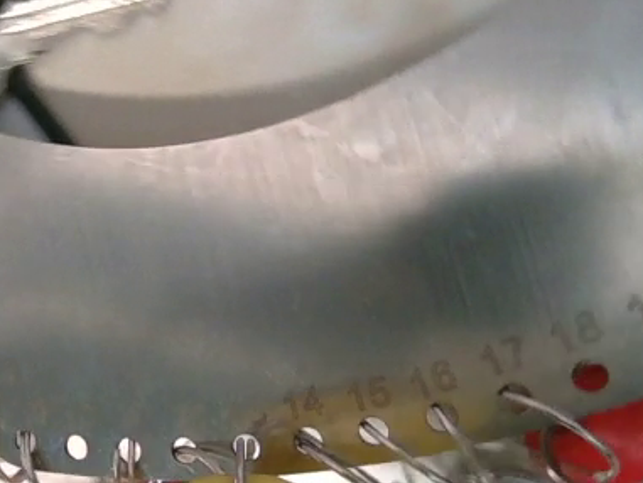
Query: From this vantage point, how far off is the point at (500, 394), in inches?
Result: 3.9 inches.
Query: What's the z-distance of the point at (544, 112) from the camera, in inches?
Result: 3.8 inches.
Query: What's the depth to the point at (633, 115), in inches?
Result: 3.8 inches.
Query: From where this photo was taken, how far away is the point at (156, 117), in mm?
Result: 113 millimeters.
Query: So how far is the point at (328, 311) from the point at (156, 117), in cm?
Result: 4.5 centimeters.
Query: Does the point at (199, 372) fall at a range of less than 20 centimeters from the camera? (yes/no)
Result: Yes.
